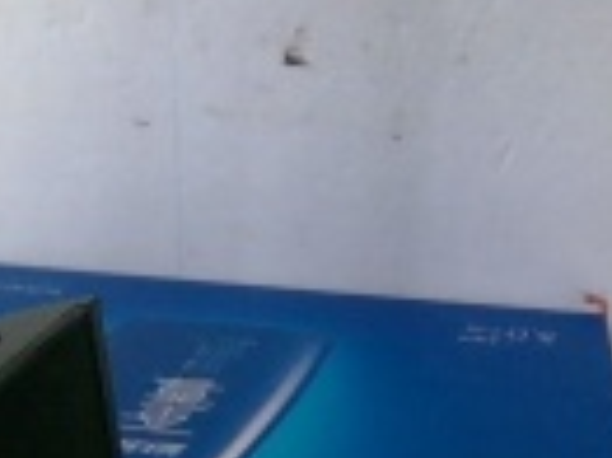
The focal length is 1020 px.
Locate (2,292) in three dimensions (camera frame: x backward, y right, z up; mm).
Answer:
(-358, -97, -22)

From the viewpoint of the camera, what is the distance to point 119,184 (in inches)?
14.69

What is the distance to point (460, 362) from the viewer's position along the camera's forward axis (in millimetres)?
310

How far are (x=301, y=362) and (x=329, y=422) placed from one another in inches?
1.72

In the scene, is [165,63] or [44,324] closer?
[44,324]

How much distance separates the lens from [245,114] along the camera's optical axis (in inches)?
14.12

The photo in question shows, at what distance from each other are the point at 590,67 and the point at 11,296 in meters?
0.205

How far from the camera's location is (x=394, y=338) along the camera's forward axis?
1.071 feet

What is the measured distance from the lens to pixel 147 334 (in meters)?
0.325

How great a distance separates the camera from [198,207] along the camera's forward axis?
37.0 cm

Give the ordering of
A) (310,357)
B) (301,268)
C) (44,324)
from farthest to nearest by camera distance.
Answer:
1. (301,268)
2. (310,357)
3. (44,324)

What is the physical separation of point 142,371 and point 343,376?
5.6 centimetres

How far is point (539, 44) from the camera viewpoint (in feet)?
1.094

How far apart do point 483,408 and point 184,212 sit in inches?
5.60

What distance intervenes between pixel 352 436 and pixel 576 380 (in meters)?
0.077

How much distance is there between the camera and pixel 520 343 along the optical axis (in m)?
0.324

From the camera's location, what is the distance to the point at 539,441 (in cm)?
25.7

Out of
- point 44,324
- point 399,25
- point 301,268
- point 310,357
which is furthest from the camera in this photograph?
point 301,268

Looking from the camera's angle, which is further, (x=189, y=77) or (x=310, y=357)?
(x=189, y=77)

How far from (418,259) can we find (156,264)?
0.307ft

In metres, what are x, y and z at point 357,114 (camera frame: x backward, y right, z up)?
(-0.351, 0.019, 0.038)

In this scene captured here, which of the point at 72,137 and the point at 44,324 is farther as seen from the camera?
the point at 72,137

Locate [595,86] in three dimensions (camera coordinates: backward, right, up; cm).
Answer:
(-33.3, 9.7, 4.8)
